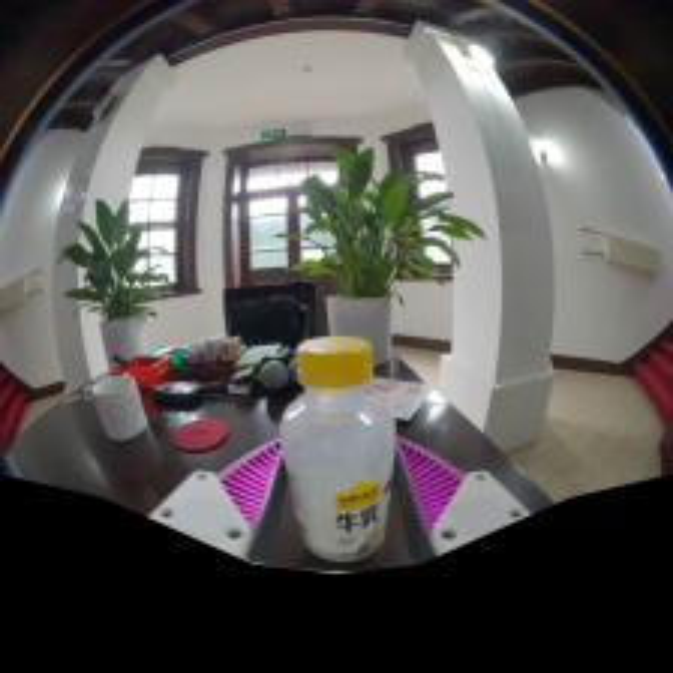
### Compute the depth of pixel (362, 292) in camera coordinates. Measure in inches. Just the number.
23.8

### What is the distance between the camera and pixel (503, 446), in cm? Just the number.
108.6

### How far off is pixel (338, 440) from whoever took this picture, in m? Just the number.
0.112

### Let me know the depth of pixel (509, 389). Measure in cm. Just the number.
99.9

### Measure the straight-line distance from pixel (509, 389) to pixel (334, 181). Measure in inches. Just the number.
136.9

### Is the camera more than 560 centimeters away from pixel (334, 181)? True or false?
false

